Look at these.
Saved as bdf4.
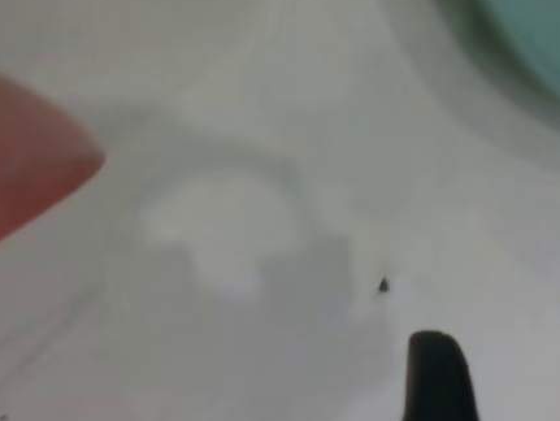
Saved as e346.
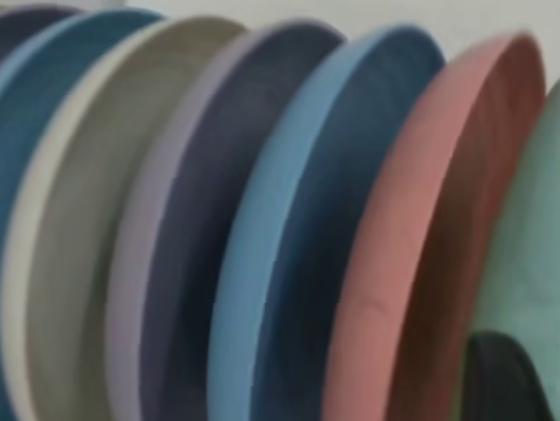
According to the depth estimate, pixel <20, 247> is 253 mm from the camera.
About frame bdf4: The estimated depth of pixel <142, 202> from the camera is 241 mm.
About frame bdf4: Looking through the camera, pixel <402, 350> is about 269 mm away.
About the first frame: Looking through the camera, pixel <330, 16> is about 259 mm away.
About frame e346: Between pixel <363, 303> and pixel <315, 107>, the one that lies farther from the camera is pixel <315, 107>.
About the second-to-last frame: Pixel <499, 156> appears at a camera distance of 279 mm.
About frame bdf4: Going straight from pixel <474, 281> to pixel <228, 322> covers 90 mm.
